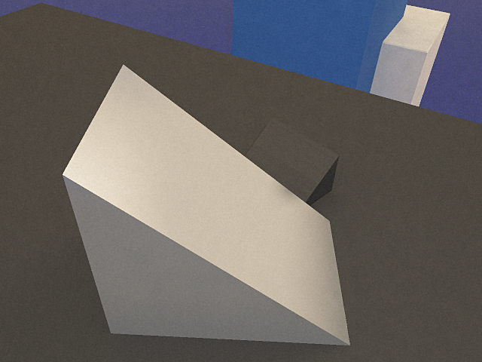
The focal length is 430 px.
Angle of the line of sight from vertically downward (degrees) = 50°
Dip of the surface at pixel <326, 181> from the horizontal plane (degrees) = 90°
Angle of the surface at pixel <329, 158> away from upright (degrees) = 50°
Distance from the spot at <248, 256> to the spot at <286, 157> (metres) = 0.14 m
